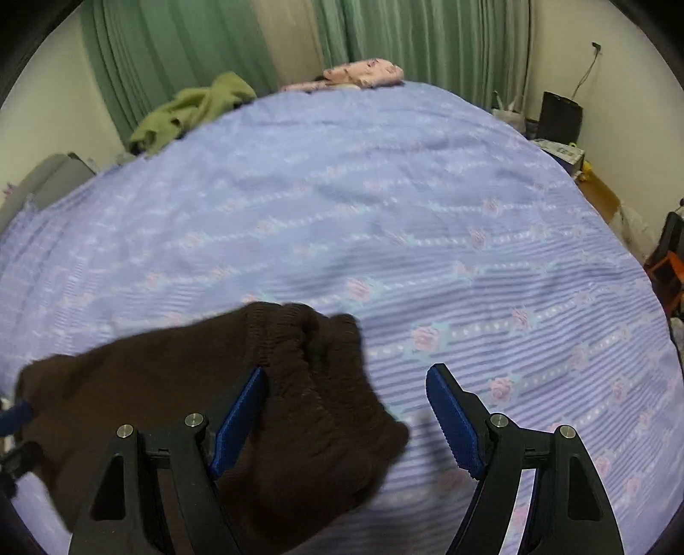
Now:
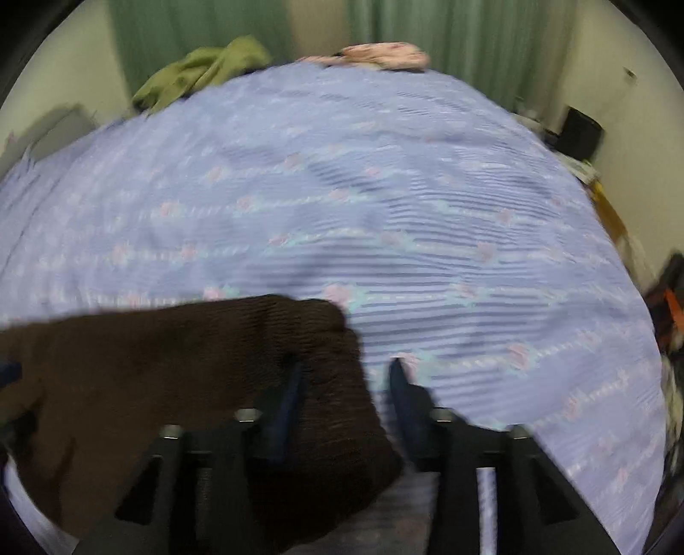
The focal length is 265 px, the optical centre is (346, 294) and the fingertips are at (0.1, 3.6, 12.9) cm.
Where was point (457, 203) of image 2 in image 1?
[449, 201]
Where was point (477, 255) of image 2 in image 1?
[472, 242]
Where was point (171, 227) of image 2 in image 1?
[200, 253]
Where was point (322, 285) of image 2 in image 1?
[344, 282]
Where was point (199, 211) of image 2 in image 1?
[224, 237]
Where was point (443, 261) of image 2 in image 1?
[443, 250]
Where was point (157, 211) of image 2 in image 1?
[183, 241]
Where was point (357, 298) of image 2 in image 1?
[375, 289]
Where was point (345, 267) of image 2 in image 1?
[361, 265]
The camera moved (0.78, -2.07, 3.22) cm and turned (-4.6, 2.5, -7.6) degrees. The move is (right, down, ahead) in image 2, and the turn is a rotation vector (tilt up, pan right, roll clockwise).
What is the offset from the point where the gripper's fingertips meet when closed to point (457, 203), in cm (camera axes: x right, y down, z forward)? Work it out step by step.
Same point in image 1: (449, 201)
Lens distortion: too large to triangulate
Depth ≈ 23.0 cm
Right of the camera ≈ 10.8 cm
Down from the camera ≈ -8.8 cm
From the fingertips = (right, down, depth) − fingertips = (10.8, -8.8, 23.0) − (0.1, 3.6, 12.9) = (10.7, -12.4, 10.1) cm
Between the fingers? no
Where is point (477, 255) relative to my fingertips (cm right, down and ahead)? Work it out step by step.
Same point in image 1: (472, 242)
Lens distortion: small
Corrected for the turn = (472, 242) rotated by (4.6, -2.5, 7.6) degrees = (467, 237)
Shift in y = 237 − 255 = -18 px
Pixels from centre = 237 − 294 = -57 px
Depth = (focal length × move down − pixels from centre × move ahead) / shift = (265 × (-2.07) − (-57) × 3.22) / (-18) = (-548.55 − (-183.54)) / (-18) = -365.01 / (-18) = 20.3 cm
Right of the camera ≈ 11.1 cm
Down from the camera ≈ -3.3 cm
From the fingertips = (right, down, depth) − fingertips = (11.1, -3.3, 20.3) − (0.1, 3.6, 12.9) = (11.0, -6.9, 7.4) cm
Between the fingers? no
